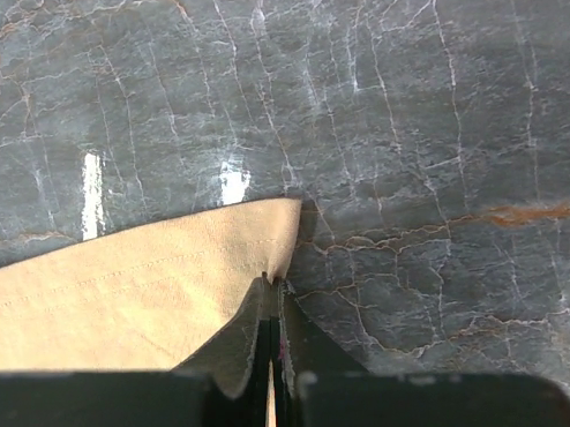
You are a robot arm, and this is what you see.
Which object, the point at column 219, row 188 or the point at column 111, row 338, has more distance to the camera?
point at column 111, row 338
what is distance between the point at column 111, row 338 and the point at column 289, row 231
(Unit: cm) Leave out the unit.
8.8
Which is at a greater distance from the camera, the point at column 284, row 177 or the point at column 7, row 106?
point at column 7, row 106
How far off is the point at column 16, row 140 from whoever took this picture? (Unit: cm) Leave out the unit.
17.1
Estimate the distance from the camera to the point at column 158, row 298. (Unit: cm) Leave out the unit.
16.5
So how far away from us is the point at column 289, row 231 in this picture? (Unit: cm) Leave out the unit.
14.5
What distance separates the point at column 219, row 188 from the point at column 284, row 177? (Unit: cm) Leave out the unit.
2.3
